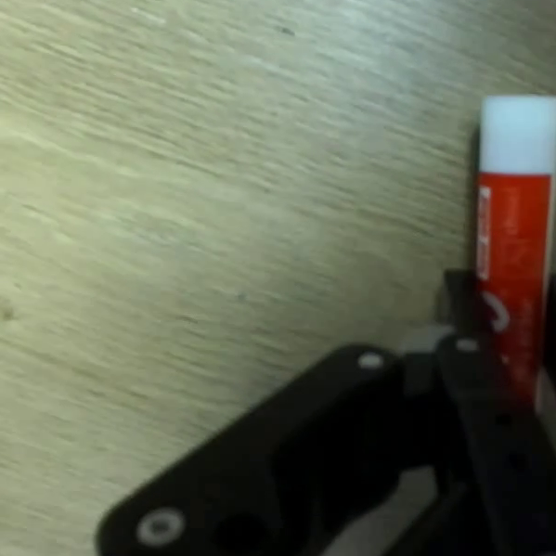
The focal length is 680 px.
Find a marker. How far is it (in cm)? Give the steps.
Pixel: (519, 117)
Endpoints: (477, 244), (549, 250)
Size in the image = sqrt((549 - 477)^2 + (250 - 244)^2) = 72 px
Actual size: about 1.6 cm
Distance from the camera = focal length * actual size / size in the image = 680 * 1.6 / 72 = 15.1 cm
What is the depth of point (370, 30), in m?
0.167
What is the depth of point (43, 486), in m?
0.197
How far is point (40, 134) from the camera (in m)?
0.177
